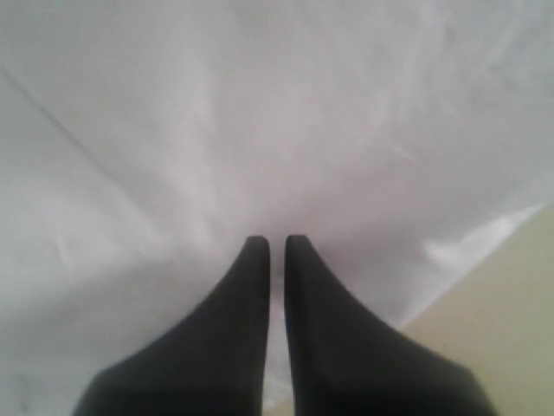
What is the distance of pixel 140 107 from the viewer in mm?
123

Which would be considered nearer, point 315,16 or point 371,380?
point 371,380

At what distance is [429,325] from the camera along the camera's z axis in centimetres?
16.0

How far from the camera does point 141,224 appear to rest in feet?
0.438

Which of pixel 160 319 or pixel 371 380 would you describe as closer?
pixel 371 380

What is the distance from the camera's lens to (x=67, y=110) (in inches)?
4.83

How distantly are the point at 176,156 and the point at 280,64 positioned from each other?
4.1 cm

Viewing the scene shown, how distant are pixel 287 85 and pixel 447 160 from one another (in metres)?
0.059

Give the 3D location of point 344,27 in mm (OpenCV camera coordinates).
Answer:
(20, -47, 126)

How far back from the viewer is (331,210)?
0.139 meters

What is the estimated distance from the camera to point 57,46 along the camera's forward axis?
0.116 m

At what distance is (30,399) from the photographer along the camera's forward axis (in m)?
0.139

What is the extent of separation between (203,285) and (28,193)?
6.0cm

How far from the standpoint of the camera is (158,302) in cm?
14.2

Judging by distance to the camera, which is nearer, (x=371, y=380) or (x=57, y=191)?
(x=371, y=380)

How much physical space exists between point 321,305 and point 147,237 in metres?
0.071

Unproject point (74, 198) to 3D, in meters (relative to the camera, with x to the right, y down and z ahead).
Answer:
(-0.061, 0.003, 0.130)

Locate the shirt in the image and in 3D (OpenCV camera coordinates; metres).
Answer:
(260,130), at (-0.004, -0.017, 0.128)
